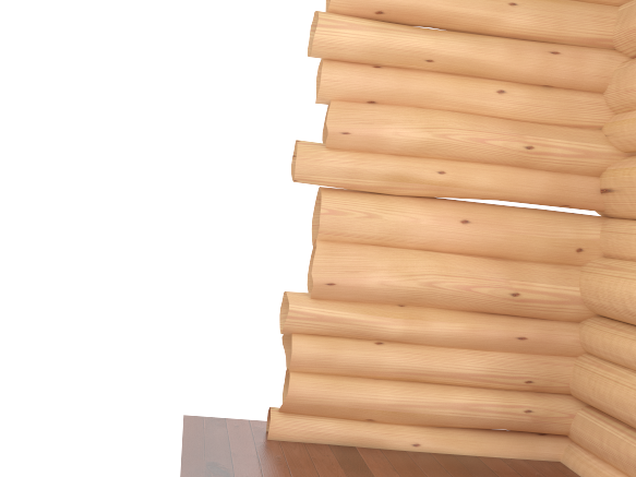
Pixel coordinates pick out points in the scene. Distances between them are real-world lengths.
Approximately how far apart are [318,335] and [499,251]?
1571mm

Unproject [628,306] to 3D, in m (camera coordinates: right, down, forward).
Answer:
(2.15, 0.47, 6.70)

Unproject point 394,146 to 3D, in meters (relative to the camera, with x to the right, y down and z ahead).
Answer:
(0.59, -0.71, 7.43)

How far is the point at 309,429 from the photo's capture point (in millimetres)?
7462

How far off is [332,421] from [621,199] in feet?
9.15

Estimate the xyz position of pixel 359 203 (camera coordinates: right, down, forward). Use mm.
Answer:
(322, -271, 7488)

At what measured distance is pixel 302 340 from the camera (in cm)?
745

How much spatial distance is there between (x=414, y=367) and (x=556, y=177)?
1.88 m

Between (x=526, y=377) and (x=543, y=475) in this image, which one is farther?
(x=526, y=377)

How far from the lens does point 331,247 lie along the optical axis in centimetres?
745

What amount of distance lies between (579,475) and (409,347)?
1.57m

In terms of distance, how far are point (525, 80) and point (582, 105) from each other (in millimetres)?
515

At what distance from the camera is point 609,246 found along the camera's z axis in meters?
7.52

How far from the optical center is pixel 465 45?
7.35 m

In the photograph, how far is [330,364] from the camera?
7.45 metres

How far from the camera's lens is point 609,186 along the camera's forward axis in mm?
7501

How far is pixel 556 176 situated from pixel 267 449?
309cm

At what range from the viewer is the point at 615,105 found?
7494 mm

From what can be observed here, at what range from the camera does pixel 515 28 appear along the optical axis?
7.47m
